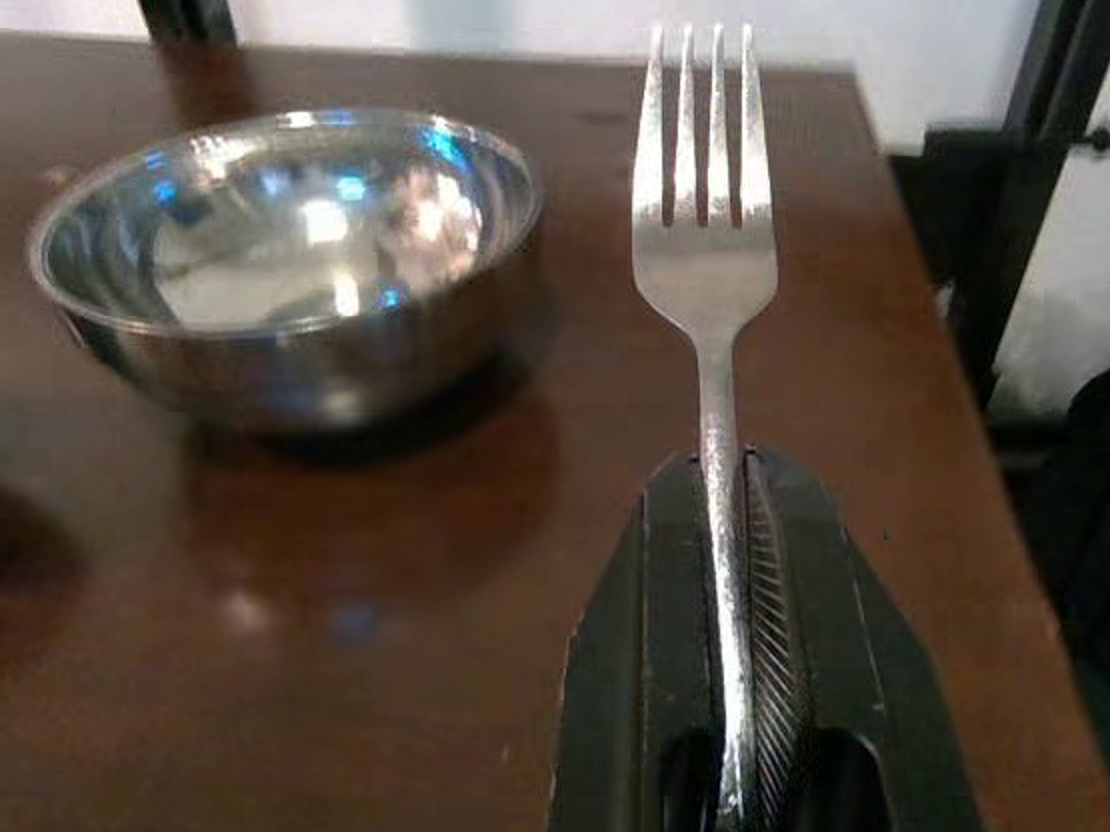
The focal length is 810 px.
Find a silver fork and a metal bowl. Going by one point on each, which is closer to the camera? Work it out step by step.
Silver fork: pixel (711, 279), depth ~ 13.0 cm
Metal bowl: pixel (289, 271), depth ~ 31.0 cm
Compare the depths: 13.0 < 31.0
Answer: silver fork
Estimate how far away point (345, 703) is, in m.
0.201
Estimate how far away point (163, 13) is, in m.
0.799
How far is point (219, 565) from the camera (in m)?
0.235
